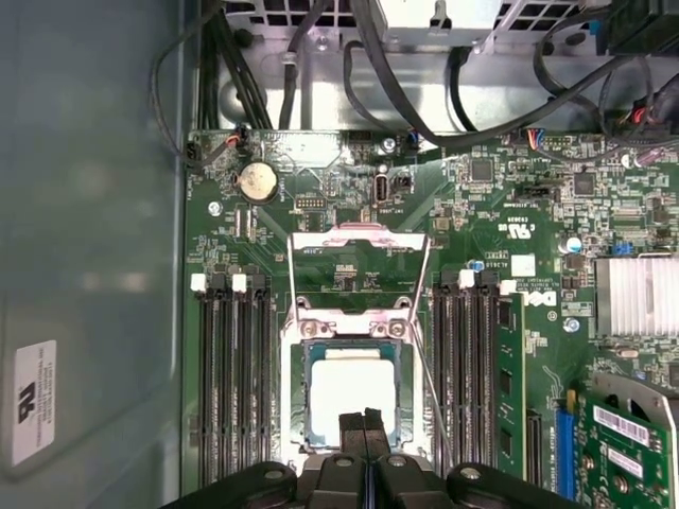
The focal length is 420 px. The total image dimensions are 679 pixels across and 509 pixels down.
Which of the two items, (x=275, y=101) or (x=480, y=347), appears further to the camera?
(x=275, y=101)

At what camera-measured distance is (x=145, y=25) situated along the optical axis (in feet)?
0.608

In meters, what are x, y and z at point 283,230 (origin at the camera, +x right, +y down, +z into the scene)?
(-0.029, -0.015, 0.229)

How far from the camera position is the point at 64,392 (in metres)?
0.127

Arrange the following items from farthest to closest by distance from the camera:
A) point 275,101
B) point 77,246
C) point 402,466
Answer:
point 275,101 → point 77,246 → point 402,466

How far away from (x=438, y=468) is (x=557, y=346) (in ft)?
0.303

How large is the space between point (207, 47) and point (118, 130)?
4.42 inches

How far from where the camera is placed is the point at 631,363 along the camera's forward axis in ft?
0.756

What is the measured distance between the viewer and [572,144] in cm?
23.5

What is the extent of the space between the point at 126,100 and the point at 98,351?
0.099 metres

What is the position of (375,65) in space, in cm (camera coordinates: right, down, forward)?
(1.5, -7.9, 17.0)

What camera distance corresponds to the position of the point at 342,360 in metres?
0.219

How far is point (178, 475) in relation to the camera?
221 millimetres

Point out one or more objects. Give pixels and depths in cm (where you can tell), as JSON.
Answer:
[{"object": "socket", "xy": [309, 328], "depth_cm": 22.1}, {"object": "load plate", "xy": [359, 240]}, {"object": "cpu", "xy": [350, 396], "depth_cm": 21.7}, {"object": "motherboard", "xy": [317, 175], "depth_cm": 23.1}]

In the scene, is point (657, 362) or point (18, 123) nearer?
point (18, 123)

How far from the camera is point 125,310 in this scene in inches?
6.59

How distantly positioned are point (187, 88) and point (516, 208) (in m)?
0.195

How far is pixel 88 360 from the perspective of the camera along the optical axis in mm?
140
